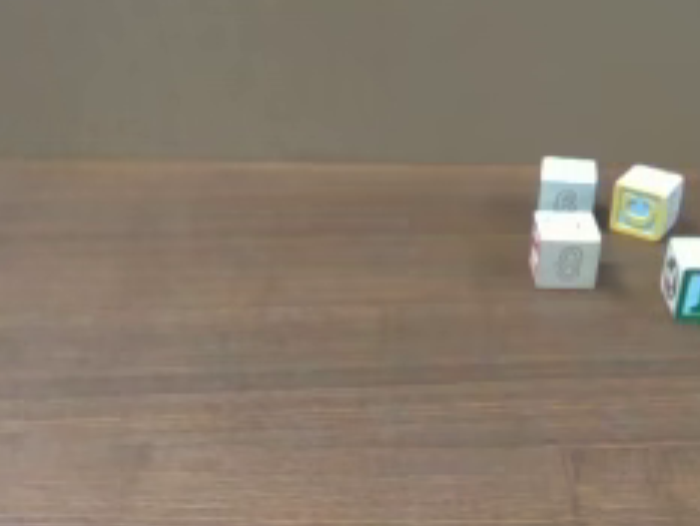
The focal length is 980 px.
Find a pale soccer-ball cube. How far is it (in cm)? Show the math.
Position in the image: (566, 238)
Endpoints: (564, 211), (564, 287)
Span in the image = 287 - 211 = 76 px
True span ≈ 3.7 cm
Distance from the camera = focal length * true span / span in the image = 980 * 3.7 / 76 = 47.7 cm
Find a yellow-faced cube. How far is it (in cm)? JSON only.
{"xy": [644, 208], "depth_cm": 53.2}
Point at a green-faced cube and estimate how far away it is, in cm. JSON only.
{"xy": [698, 256], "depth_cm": 46.1}
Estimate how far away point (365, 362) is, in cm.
42.8
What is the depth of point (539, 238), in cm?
48.0
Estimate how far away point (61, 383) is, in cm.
41.0
